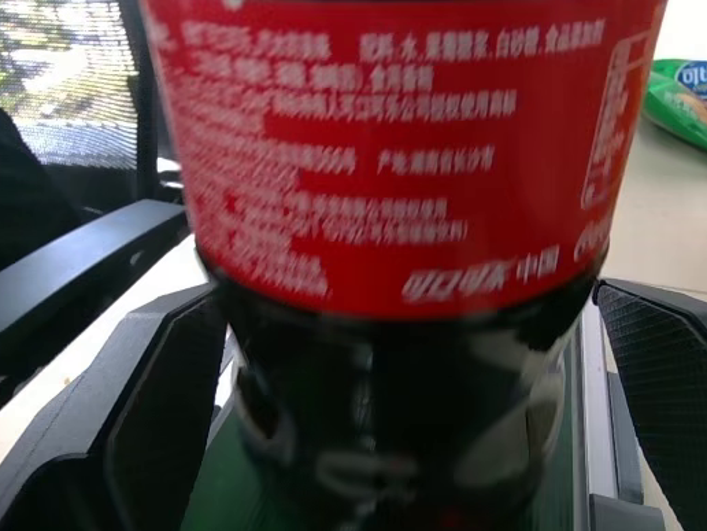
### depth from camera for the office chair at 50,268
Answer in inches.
about 18.1 in

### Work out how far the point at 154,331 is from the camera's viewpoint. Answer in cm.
about 7.2 cm

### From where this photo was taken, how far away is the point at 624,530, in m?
about 0.099 m

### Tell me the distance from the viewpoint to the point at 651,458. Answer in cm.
about 8.2 cm

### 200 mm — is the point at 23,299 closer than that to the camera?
nope

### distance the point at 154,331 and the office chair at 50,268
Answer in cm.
about 45.2 cm

